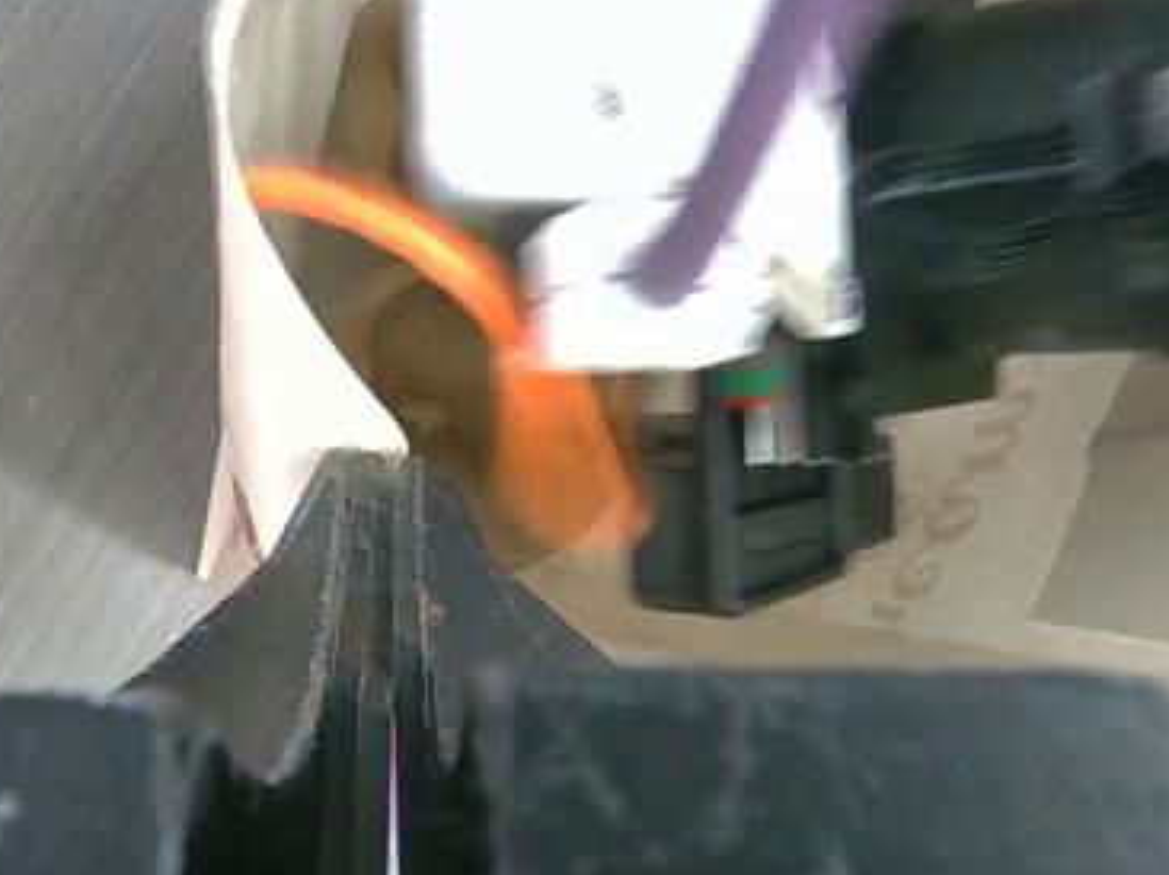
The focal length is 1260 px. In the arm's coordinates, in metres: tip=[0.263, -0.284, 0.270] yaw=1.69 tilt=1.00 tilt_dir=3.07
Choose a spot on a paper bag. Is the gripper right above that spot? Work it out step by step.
Paper bag: pixel (1109, 512)
Where the gripper would land: (161, 456)
Gap right in the picture ≈ 0.121 m
Gap up in the picture ≈ -0.006 m
Picture right, in the arm's axes = (cos(yaw), sin(yaw)) = (cos(1.69), sin(1.69)) = (-0.119, 0.993)
Picture up, in the arm's axes = (-sin(yaw), cos(yaw)) = (-0.993, -0.119)
Move = gap right * picture right + gap up * picture up = 0.121 * (-0.119, 0.993) + (-0.006) * (-0.993, -0.119) = (-0.008, 0.121) m
Goal = tip + move = (0.263, -0.284) + (-0.008, 0.121) = (0.255, -0.163) m
Distance to move = sqrt((-0.008)^2 + 0.121^2) = 0.121 m
Lined up (within 0.02 m)? 0.121 >= 0.02, so no
